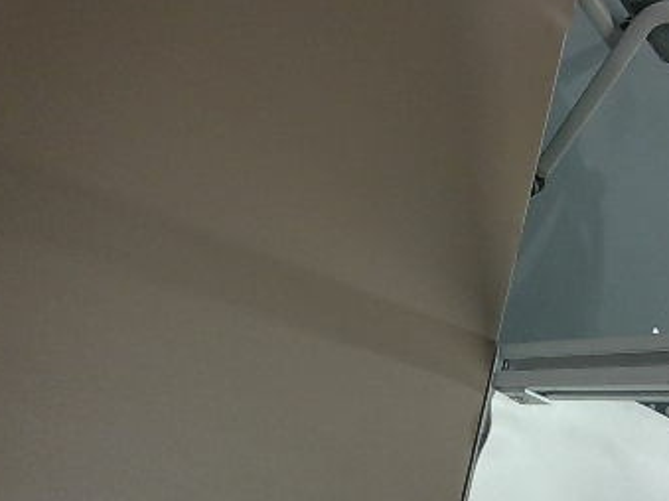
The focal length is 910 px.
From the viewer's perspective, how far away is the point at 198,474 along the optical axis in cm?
48.6

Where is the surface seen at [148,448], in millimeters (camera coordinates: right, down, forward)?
(-95, 102, 474)

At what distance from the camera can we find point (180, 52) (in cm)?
50.6

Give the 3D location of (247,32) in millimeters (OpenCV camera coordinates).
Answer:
(-48, -123, 529)

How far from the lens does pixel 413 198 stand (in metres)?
0.581

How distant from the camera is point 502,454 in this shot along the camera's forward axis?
0.634 m

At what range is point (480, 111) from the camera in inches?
24.37

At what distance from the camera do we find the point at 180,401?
48.5cm

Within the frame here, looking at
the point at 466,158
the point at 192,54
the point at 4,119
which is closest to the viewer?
the point at 4,119

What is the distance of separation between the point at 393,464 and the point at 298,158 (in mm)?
193

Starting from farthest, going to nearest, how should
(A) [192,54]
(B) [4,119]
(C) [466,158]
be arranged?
(C) [466,158] → (A) [192,54] → (B) [4,119]

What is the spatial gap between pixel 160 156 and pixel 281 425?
161 mm

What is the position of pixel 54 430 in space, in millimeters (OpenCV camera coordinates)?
(-135, 88, 452)

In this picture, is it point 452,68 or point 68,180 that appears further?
point 452,68

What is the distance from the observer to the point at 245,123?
0.522 metres

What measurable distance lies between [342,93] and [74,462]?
0.261m

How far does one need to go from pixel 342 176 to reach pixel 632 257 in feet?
5.126

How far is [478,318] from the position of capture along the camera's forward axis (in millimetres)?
599

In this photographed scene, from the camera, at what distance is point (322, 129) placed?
549 millimetres

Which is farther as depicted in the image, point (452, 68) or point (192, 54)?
point (452, 68)

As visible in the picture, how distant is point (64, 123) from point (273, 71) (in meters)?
0.125

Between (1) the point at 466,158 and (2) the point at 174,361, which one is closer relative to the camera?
(2) the point at 174,361

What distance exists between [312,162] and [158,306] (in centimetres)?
12.7
